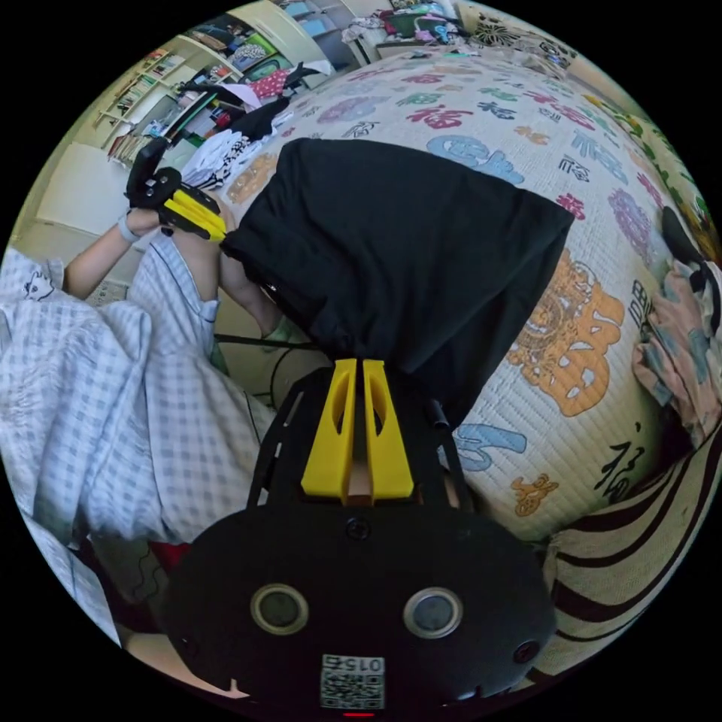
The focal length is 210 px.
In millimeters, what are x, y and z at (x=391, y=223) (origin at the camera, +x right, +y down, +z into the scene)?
(35, -167, 212)

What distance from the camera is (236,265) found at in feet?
1.418

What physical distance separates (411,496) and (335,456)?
2.8 centimetres

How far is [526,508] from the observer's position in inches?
6.13

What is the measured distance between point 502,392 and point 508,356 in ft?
0.115

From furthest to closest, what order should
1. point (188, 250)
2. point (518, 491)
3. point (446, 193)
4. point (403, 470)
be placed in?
point (188, 250) → point (446, 193) → point (518, 491) → point (403, 470)

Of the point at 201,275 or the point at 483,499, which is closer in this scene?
the point at 483,499

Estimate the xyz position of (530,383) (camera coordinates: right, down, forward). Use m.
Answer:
(0.164, 0.016, 0.166)

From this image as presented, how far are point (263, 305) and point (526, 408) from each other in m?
0.642

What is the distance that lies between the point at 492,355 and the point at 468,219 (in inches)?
6.05

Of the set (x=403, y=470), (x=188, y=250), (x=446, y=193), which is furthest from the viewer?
(x=188, y=250)

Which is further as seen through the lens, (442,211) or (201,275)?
(201,275)

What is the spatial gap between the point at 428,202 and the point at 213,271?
432mm

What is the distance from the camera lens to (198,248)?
31.8 cm

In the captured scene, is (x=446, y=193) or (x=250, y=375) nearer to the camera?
(x=446, y=193)

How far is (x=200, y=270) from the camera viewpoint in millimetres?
323

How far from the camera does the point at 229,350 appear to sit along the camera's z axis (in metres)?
1.044

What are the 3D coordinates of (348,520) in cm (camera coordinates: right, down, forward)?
(-0.3, 4.0, 4.6)

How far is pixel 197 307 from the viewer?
0.998 feet

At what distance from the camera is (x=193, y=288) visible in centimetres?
30.2

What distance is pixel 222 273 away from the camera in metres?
0.436

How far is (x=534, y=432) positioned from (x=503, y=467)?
0.151 feet

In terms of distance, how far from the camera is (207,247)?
1.112ft
